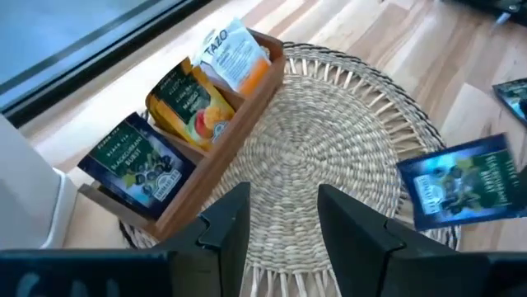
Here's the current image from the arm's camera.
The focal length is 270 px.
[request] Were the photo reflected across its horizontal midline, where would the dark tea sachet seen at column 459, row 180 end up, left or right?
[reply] right
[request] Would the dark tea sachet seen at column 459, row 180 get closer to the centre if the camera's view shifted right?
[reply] yes
